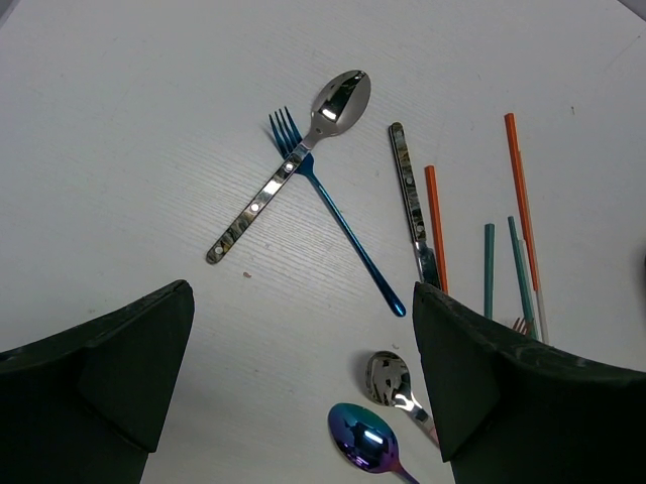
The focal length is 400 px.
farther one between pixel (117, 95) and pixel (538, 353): Pixel (117, 95).
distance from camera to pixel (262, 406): 32.9 centimetres.
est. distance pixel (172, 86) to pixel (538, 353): 33.9 centimetres.
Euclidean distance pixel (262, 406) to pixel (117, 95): 28.2 centimetres.
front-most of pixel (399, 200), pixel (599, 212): Pixel (399, 200).
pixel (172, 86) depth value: 33.1 centimetres.
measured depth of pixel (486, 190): 40.5 centimetres.
